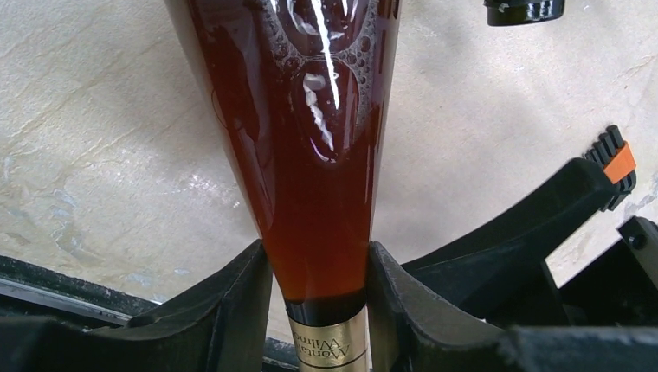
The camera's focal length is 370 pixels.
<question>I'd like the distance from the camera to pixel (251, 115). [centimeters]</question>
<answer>About 10.6cm.</answer>
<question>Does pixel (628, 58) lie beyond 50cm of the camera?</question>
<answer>No</answer>
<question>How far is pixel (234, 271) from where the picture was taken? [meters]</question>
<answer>Maybe 0.106m.</answer>
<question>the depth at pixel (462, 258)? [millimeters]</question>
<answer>162mm.</answer>
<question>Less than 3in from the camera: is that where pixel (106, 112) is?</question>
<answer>No</answer>
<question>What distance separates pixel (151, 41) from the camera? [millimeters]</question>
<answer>Estimated at 159mm.</answer>
